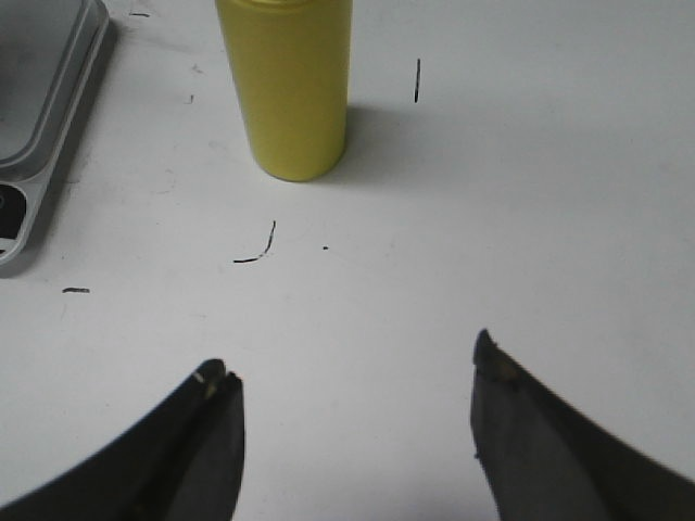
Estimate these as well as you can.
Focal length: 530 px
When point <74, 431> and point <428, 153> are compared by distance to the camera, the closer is point <74, 431>.
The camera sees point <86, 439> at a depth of 0.286 meters.
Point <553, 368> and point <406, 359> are 0.084 meters apart.
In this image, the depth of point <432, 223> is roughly 0.342 meters.
